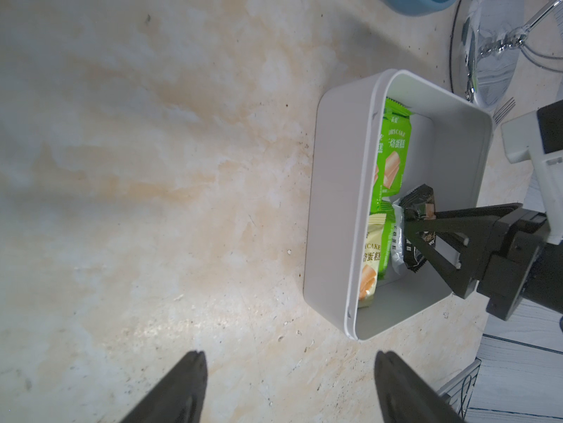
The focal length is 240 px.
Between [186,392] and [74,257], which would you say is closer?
[186,392]

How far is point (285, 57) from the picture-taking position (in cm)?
16.5

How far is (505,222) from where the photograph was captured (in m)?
0.161

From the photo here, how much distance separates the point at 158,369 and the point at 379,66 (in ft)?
0.930

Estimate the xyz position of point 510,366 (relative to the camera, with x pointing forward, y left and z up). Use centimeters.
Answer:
(57.7, -57.3, -36.2)

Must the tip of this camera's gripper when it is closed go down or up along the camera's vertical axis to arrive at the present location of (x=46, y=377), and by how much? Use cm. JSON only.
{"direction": "down", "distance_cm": 2.9}

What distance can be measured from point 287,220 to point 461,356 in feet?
2.024

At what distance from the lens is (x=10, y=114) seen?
10.1cm

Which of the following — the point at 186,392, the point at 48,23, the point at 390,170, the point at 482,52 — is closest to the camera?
the point at 186,392

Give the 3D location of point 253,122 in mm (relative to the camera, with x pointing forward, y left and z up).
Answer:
(161, 19, 56)

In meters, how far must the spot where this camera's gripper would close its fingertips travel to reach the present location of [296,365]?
0.164

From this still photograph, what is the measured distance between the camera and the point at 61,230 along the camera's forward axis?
116 millimetres

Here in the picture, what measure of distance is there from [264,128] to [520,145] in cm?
17.5

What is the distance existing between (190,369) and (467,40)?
0.369m

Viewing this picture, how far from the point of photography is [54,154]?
110mm

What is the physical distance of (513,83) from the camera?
0.380m

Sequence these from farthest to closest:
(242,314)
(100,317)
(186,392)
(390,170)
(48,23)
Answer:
(390,170)
(242,314)
(100,317)
(48,23)
(186,392)

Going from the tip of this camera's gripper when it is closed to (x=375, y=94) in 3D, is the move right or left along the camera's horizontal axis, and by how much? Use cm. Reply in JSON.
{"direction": "right", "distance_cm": 5.6}

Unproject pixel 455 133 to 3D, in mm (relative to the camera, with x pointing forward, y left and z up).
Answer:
(246, -179, 75)

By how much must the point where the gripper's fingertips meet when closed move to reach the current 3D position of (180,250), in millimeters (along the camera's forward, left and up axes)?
(56, 64, 30)

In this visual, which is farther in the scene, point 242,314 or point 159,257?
point 242,314

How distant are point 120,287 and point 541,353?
2.799 ft

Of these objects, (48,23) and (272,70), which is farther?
(272,70)

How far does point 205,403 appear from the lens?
0.180m

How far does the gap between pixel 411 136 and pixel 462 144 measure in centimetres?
4.9

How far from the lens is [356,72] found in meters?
0.200

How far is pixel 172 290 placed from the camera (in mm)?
151
